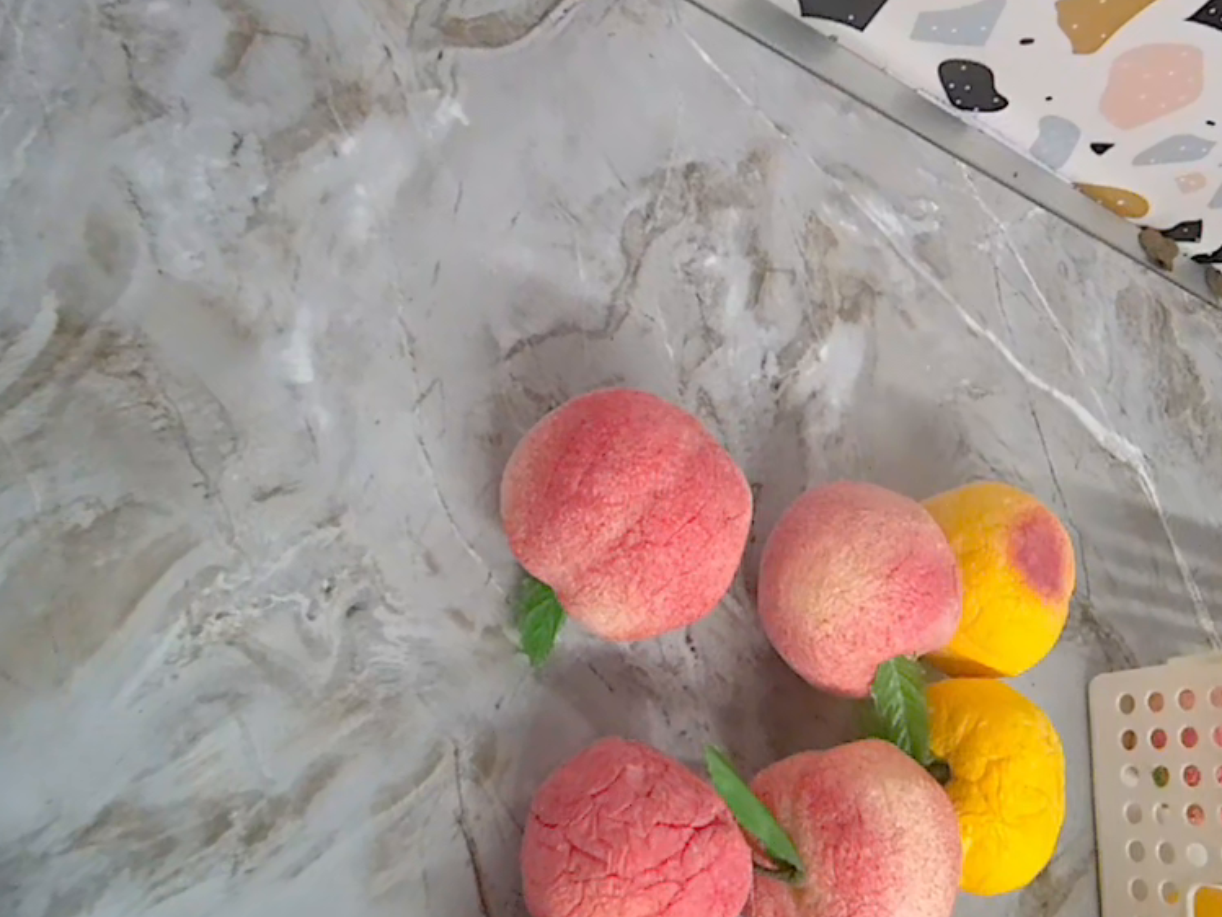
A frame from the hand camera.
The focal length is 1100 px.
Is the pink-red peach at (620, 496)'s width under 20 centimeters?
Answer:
Yes
